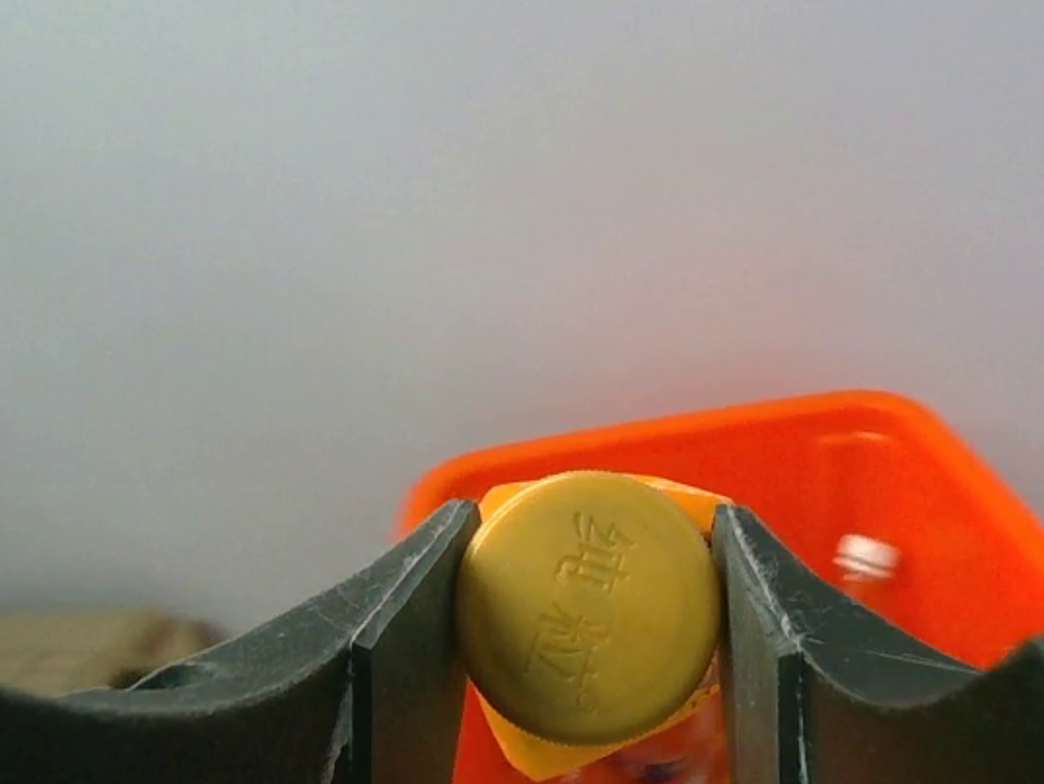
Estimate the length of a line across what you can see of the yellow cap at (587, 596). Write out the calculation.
Real size ≈ 3.8 cm
Endpoints: (587, 473), (587, 744)
Size in the image = 744 − 473 = 271 px
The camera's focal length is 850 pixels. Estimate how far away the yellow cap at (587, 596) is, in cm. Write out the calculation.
Distance = focal length × real size ÷ size in the image = 850 × 3.8 ÷ 271 = 11.9 cm
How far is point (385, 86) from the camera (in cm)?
49.5
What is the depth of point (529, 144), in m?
0.50
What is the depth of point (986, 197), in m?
0.49
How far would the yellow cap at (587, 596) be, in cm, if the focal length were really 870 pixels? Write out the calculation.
Distance = focal length × real size ÷ size in the image = 870 × 3.8 ÷ 271 = 12.2 cm
